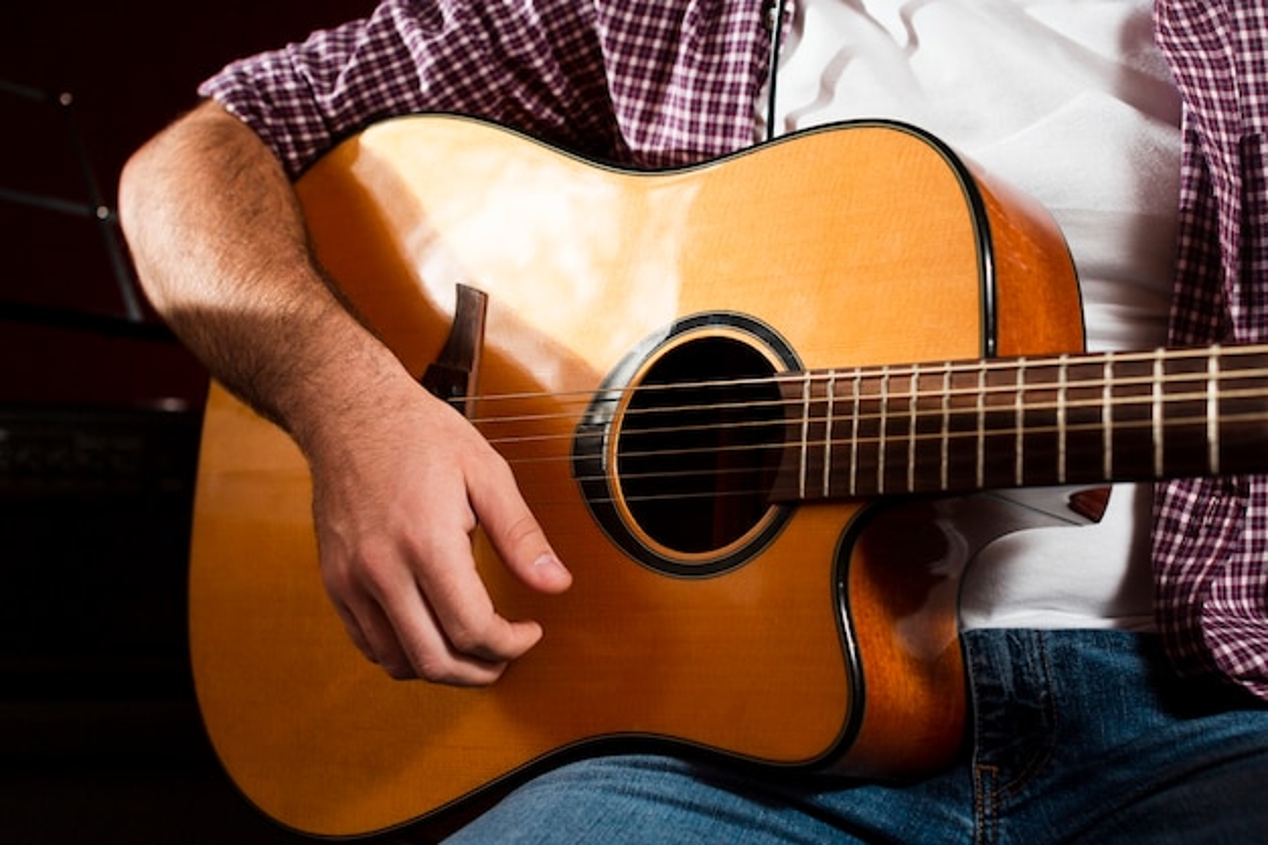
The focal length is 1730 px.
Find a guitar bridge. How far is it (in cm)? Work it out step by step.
Pixel: (460, 351)
Opposite edges: (448, 402), (474, 288)
Size in pixels = sqrt((474 - 448)^2 + (402 - 288)^2) = 117 px
Real size ≈ 6.5 cm
Distance = focal length * real size / size in pixels = 1730 * 6.5 / 117 = 96.1 cm
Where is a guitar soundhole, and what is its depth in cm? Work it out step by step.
Pixel: (689, 446)
Opposite edges: (655, 568), (726, 315)
Size in pixels = sqrt((726 - 655)^2 + (568 - 315)^2) = 263 px
Real size ≈ 13.6 cm
Distance = focal length * real size / size in pixels = 1730 * 13.6 / 263 = 89.5 cm
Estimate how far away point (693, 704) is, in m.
0.857
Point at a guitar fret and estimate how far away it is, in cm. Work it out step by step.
Pixel: (1214, 412)
Opposite edges: (1214, 347), (1214, 475)
Size in pixels = 475 - 347 = 128 px
Real size ≈ 5.3 cm
Distance = focal length * real size / size in pixels = 1730 * 5.3 / 128 = 71.6 cm
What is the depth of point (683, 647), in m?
0.859
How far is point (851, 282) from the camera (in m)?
0.845
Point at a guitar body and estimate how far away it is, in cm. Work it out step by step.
Pixel: (641, 572)
Opposite edges: (209, 730), (1029, 207)
Size in pixels = sqrt((1029 - 209)^2 + (730 - 207)^2) = 973 px
Real size ≈ 50.5 cm
Distance = focal length * real size / size in pixels = 1730 * 50.5 / 973 = 89.8 cm
